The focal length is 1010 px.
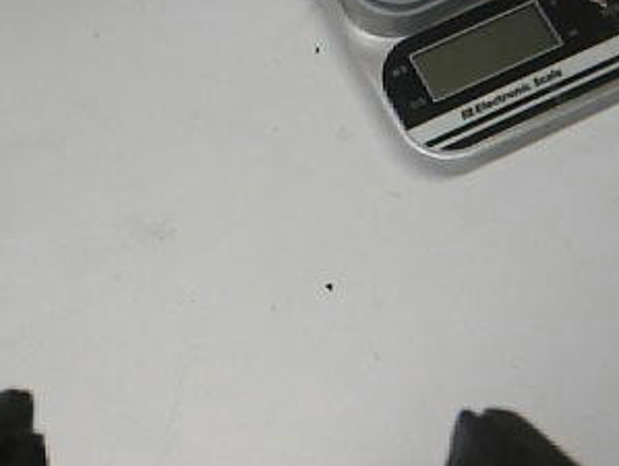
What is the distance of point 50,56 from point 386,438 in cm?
19.4

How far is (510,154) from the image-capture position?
390 mm

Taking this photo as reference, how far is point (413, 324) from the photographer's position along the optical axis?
36.7 centimetres

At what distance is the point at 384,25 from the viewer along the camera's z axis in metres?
0.373

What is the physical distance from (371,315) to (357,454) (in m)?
0.050

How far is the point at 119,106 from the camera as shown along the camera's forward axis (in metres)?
0.390

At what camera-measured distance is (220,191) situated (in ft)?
1.248

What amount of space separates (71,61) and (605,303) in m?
0.221

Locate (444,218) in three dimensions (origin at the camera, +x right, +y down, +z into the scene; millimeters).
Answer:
(50, -5, 380)

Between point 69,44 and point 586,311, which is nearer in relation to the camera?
point 586,311

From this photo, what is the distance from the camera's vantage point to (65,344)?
0.360 m

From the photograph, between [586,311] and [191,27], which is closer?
[586,311]

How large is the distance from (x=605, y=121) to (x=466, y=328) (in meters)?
0.100

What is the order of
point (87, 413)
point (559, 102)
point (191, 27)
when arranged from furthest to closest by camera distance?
point (191, 27), point (559, 102), point (87, 413)

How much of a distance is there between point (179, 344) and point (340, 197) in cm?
8.2

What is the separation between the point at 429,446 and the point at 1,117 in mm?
202

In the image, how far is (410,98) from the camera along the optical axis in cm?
37.3

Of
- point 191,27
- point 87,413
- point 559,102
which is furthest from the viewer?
point 191,27

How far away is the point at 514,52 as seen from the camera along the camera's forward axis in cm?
38.0

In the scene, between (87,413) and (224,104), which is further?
(224,104)

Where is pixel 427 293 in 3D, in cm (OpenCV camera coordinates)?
(4.3, 2.2, 37.1)

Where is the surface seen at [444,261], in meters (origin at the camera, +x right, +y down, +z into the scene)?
(0.049, 0.011, 0.375)

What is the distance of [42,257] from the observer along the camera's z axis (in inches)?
14.54
